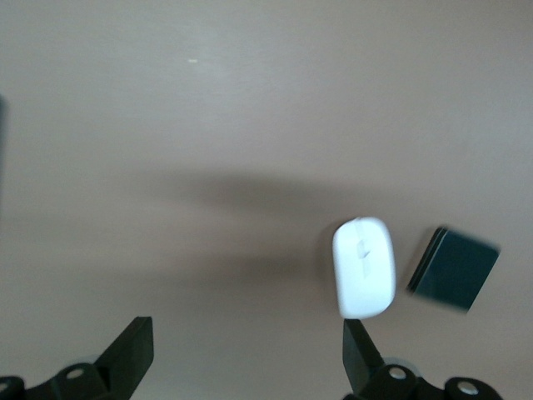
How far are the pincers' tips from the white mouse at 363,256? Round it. 8 in
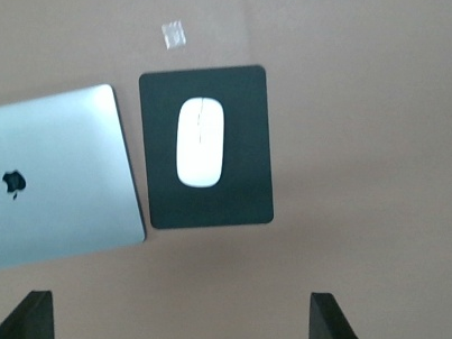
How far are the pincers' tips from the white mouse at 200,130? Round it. 15 in
